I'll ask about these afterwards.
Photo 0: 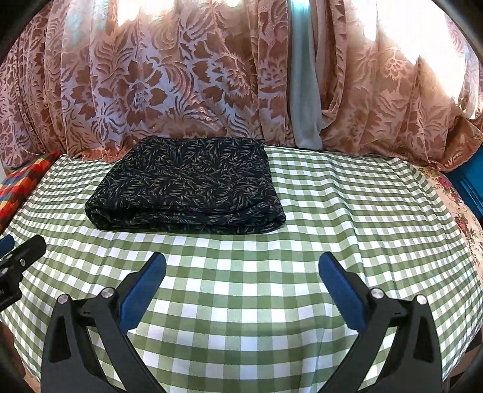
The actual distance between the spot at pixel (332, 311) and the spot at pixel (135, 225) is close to 26 cm.
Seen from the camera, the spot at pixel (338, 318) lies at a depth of 15 cm.
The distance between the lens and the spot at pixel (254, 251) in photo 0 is 21 cm.
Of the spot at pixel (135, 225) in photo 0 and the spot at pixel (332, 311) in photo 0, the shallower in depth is the spot at pixel (332, 311) in photo 0.
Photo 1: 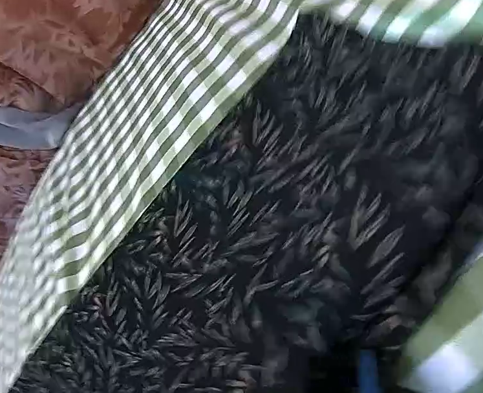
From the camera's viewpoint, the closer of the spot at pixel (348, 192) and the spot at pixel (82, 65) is the spot at pixel (348, 192).
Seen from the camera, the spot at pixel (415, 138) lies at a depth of 14 cm.
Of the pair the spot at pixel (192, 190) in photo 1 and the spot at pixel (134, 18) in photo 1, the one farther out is the spot at pixel (134, 18) in photo 1.
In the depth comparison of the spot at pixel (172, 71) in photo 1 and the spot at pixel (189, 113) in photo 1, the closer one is the spot at pixel (189, 113) in photo 1.
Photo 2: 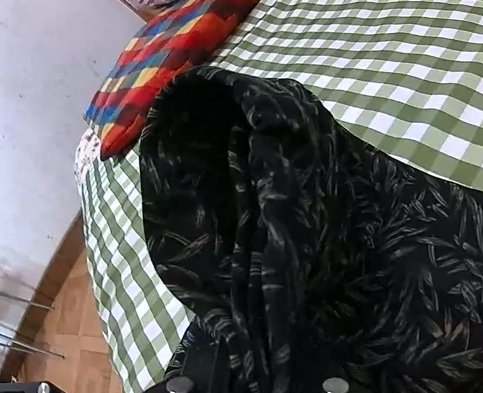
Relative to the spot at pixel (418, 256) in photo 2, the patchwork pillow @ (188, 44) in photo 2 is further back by 32 cm.
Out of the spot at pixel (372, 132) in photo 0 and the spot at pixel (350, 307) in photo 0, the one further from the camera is the spot at pixel (372, 132) in photo 0.
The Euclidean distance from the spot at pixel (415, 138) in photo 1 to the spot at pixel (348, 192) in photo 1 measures 3 cm.
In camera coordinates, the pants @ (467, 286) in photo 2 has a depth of 11 cm.
